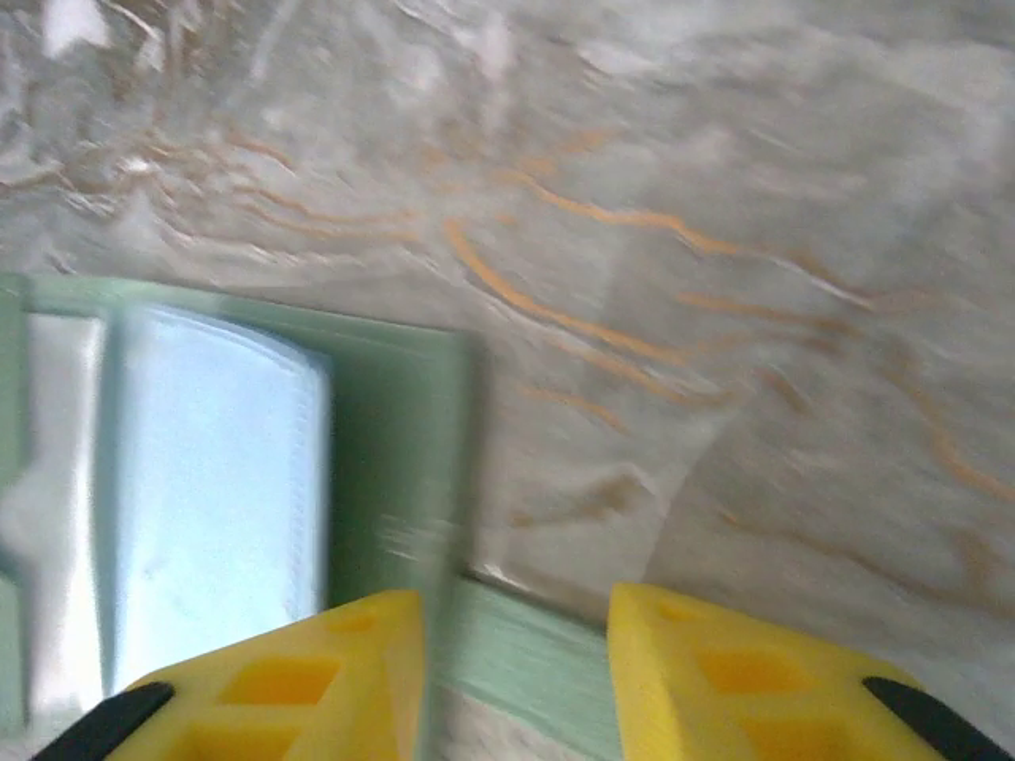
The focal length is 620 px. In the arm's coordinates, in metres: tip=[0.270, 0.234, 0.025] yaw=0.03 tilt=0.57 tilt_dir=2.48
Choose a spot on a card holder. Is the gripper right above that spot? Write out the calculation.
Card holder: at (219, 530)
Spot straight below the gripper: (543, 589)
Gap right in the picture ≈ -0.070 m
Gap up in the picture ≈ 0.003 m
Picture right, in the arm's axes = (cos(yaw), sin(yaw)) = (cos(0.03), sin(0.03)) = (1.000, 0.030)
Picture up, in the arm's axes = (-sin(yaw), cos(yaw)) = (-0.030, 1.000)
Move = gap right × picture right + gap up × picture up = -0.070 × (1.000, 0.030) + 0.003 × (-0.030, 1.000) = (-0.070, 0.001) m
Goal = tip + move = (0.270, 0.234) + (-0.070, 0.001) = (0.200, 0.235) m
Length of the move = √((-0.070)² + 0.001²) = 0.070 m
Lined up (within 0.02 m)? 0.070 ≥ 0.02, so no
